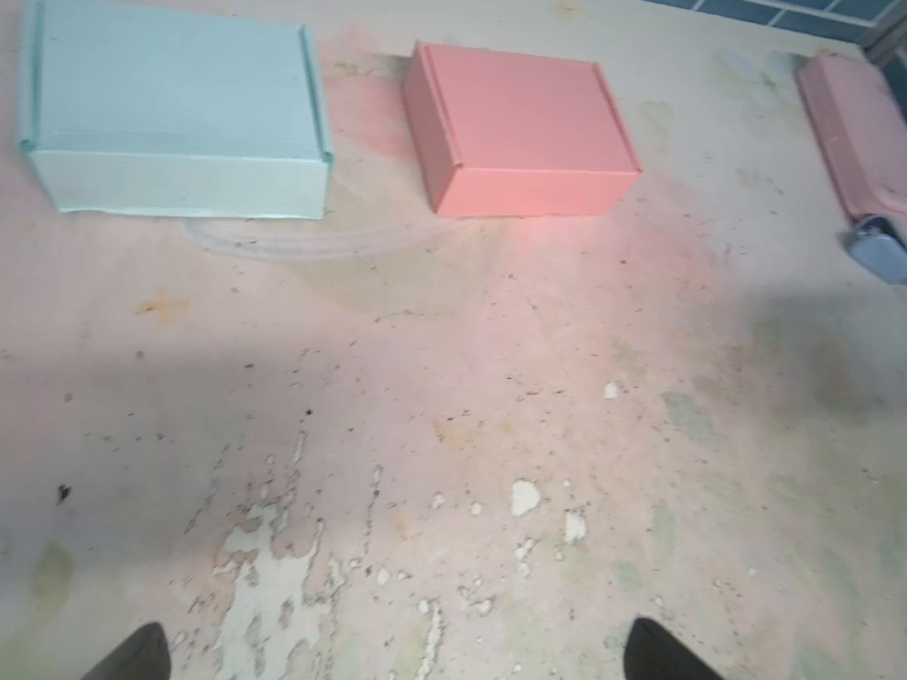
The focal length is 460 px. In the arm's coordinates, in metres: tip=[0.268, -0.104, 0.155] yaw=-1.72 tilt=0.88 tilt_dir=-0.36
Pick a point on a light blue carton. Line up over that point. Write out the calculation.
Light blue carton: pixel (170, 106)
Where the gripper would land: (311, 604)
Error right in the picture ≈ -0.096 m
Error up in the picture ≈ 0.234 m
Picture right, in the arm's axes = (cos(yaw), sin(yaw)) = (cos(-1.72), sin(-1.72)) = (-0.149, -0.989)
Picture up, in the arm's axes = (-sin(yaw), cos(yaw)) = (0.989, -0.149)
Move = error right × picture right + error up × picture up = -0.096 × (-0.149, -0.989) + 0.234 × (0.989, -0.149) = (0.246, 0.060) m
New position = tip + move = (0.268, -0.104) + (0.246, 0.060) = (0.514, -0.044) m
Distance to move = √(0.246² + 0.060²) = 0.253 m
Already lined up (within 0.02 m)? 0.253 ≥ 0.02, so no
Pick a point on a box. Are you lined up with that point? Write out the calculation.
Box: pixel (522, 141)
Where the gripper would land: (311, 604)
Error right in the picture ≈ 0.122 m
Error up in the picture ≈ 0.268 m
Picture right, in the arm's axes = (cos(yaw), sin(yaw)) = (cos(-1.72), sin(-1.72)) = (-0.149, -0.989)
Picture up, in the arm's axes = (-sin(yaw), cos(yaw)) = (0.989, -0.149)
Move = error right × picture right + error up × picture up = 0.122 × (-0.149, -0.989) + 0.268 × (0.989, -0.149) = (0.247, -0.161) m
New position = tip + move = (0.268, -0.104) + (0.247, -0.161) = (0.515, -0.265) m
Distance to move = √(0.247² + (-0.161)²) = 0.295 m
Lined up (within 0.02 m)? 0.295 ≥ 0.02, so no
